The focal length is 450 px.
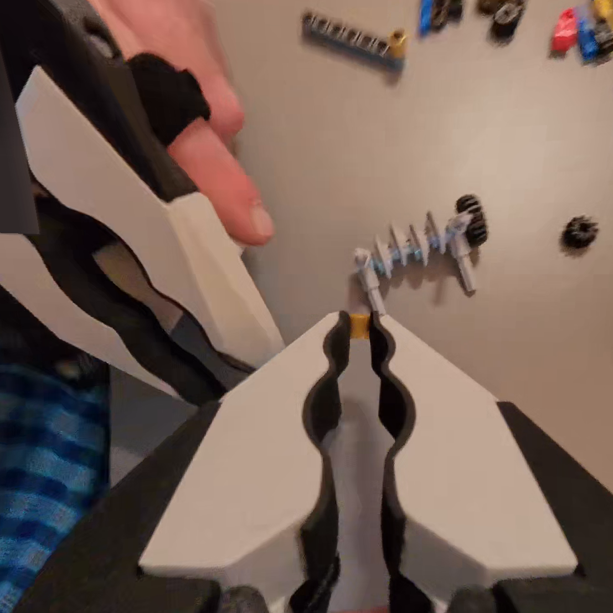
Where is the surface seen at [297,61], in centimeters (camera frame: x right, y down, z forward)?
(-0.1, -11.7, 23.8)

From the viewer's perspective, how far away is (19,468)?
8.38 inches

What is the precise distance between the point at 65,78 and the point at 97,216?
0.03 m

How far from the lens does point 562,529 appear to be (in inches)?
2.38

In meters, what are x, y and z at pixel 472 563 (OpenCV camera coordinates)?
(0.024, 0.037, 0.057)

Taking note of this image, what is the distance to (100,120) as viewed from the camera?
0.396 feet

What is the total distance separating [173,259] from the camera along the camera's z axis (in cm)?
13.0

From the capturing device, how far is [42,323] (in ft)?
0.51

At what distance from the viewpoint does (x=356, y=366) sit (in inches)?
7.54

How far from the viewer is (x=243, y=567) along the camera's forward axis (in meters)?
0.06

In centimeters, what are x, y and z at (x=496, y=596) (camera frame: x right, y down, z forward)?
(2.6, 4.0, 5.4)

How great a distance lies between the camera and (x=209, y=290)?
13.2 centimetres

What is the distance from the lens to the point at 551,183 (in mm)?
191
